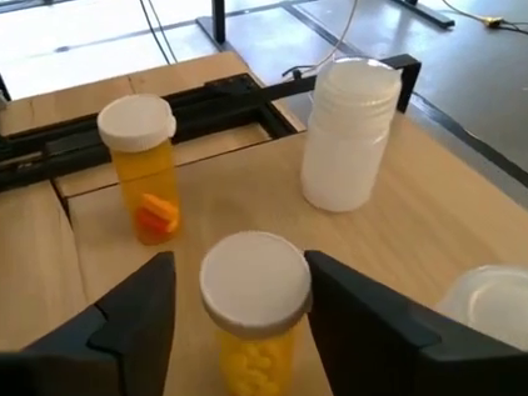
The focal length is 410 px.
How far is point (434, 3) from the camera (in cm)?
277.7
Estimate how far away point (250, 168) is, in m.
0.21
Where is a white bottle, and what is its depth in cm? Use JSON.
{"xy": [347, 131], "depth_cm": 16.0}
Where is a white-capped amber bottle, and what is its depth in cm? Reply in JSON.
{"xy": [255, 316], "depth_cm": 8.8}
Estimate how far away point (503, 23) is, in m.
2.52
